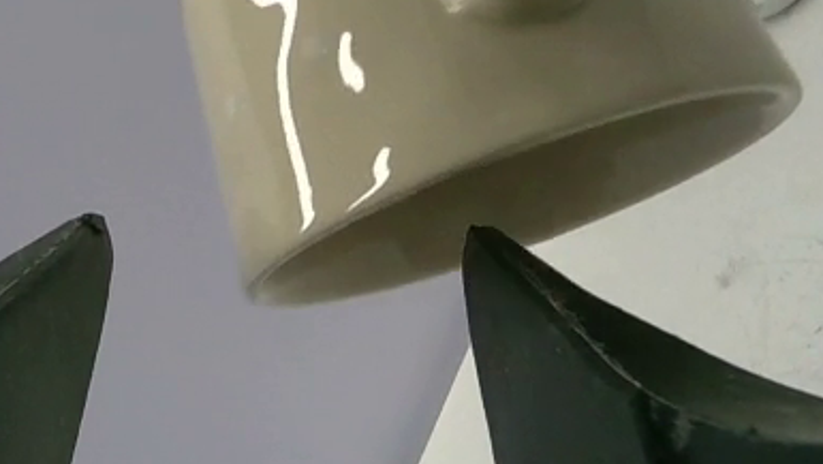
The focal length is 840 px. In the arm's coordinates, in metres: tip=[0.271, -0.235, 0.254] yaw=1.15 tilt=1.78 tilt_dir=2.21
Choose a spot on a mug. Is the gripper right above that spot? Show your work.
Mug: pixel (464, 18)
Spot straight below the gripper: (310, 252)
Offset right in the image ≈ 0.052 m
Offset up in the image ≈ -0.033 m, after correcting for the viewing angle (in raw pixels, the point is above the landing spot)
Image right, in the arm's axes = (cos(yaw), sin(yaw)) = (cos(1.15), sin(1.15)) = (0.408, 0.913)
Image up, in the arm's axes = (-sin(yaw), cos(yaw)) = (-0.913, 0.408)
Move = offset right · image right + offset up · image up = 0.052 · (0.408, 0.913) + (-0.033) · (-0.913, 0.408) = (0.051, 0.034) m
Target = tip + move = (0.271, -0.235) + (0.051, 0.034) = (0.322, -0.201) m
Length of the move = √(0.051² + 0.034²) = 0.061 m
Lined up (within 0.02 m)? 0.061 ≥ 0.02, so no
